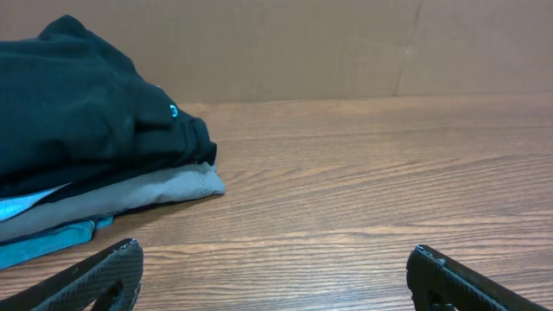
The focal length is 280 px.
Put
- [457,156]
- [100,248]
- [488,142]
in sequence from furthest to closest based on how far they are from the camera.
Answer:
[488,142]
[457,156]
[100,248]

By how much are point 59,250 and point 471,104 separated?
76.2 cm

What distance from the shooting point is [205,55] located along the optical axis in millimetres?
543

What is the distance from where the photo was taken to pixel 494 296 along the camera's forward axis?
0.200ft

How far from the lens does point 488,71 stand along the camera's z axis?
2.110 feet

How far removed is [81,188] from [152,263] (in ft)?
0.32

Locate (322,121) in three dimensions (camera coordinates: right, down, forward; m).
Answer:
(0.086, -0.067, 0.536)

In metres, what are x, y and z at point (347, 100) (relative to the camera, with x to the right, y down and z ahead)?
(0.156, -0.124, 0.622)

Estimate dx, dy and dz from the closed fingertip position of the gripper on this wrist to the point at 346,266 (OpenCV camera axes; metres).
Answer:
(0.070, 0.075, 0.182)

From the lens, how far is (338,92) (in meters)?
0.62

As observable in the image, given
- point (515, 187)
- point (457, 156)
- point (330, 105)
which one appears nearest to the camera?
point (515, 187)

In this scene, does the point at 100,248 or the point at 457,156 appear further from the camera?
the point at 457,156

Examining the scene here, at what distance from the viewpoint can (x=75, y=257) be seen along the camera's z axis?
11.01 inches

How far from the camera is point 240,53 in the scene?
21.59 inches

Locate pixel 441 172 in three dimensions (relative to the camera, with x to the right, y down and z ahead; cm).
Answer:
(24.0, 2.3, 40.8)

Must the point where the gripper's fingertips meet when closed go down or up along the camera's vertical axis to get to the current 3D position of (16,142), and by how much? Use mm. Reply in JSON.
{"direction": "up", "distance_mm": 44}

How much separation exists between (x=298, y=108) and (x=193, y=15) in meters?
0.26

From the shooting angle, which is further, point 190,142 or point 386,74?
point 386,74

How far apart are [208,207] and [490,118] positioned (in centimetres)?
57.4

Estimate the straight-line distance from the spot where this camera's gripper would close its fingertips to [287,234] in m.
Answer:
0.22

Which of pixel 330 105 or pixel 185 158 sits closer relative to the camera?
pixel 185 158

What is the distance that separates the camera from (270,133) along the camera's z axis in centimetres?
49.5

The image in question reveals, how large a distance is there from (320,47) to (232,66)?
18.0 cm

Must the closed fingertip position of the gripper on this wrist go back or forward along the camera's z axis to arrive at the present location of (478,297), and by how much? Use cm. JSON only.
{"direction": "back", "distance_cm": 3.1}

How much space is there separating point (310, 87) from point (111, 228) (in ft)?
1.50

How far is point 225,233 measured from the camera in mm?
308

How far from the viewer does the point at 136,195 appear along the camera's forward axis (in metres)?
0.29
